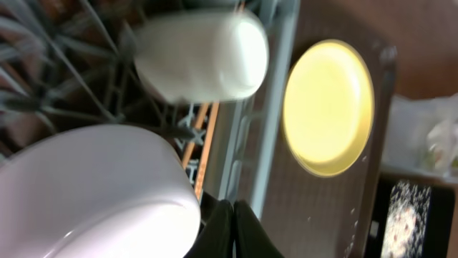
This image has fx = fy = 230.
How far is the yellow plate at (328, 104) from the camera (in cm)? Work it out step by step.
Physical size ≈ 19.6 cm
Edges: (321, 176), (335, 40)
Size in the image = sqrt((335 - 321)^2 + (176 - 40)^2) = 137 px
Depth = focal length * physical size / size in the image = 230 * 19.6 / 137 = 32.9 cm
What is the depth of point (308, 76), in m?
0.33
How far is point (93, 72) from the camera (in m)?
0.19
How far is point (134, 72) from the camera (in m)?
0.21
